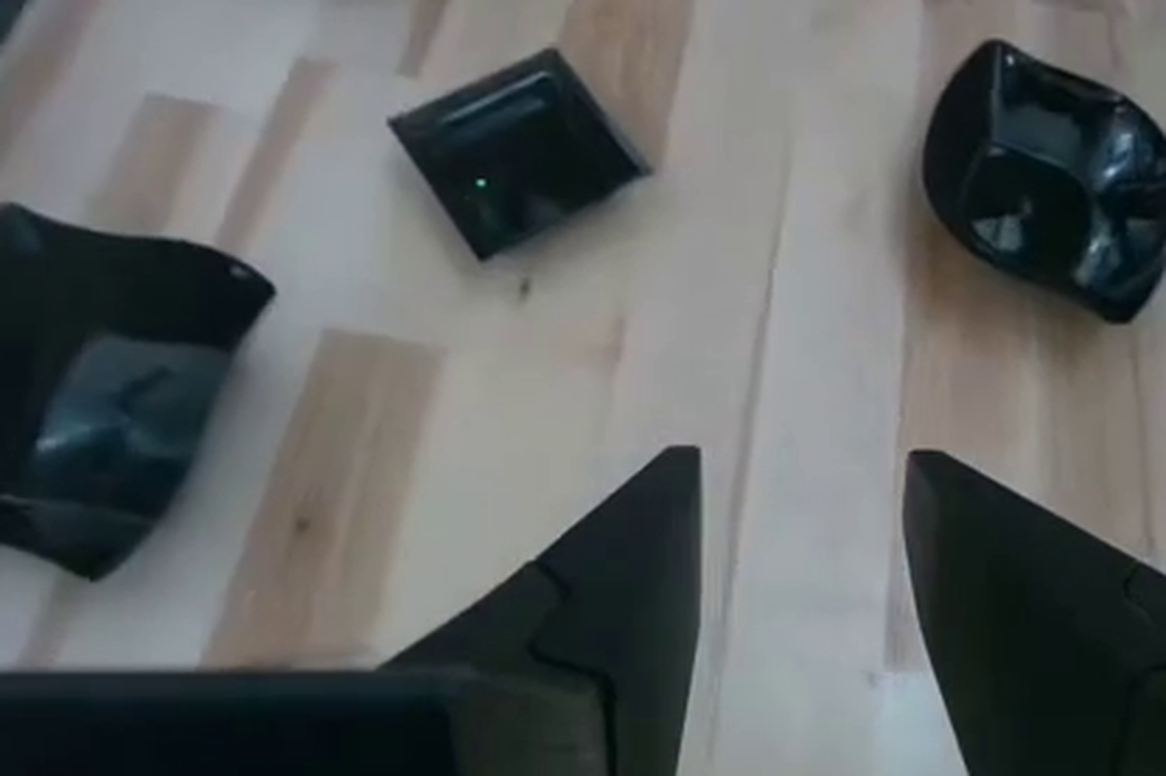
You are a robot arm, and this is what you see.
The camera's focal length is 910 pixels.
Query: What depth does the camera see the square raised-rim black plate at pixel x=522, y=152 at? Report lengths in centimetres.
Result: 30.0 centimetres.
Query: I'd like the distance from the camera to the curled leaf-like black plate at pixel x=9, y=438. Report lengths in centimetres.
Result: 24.1 centimetres.
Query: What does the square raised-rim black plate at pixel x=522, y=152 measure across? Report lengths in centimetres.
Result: 6.1 centimetres.
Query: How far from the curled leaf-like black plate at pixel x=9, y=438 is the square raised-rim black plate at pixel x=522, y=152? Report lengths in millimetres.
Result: 164 millimetres.
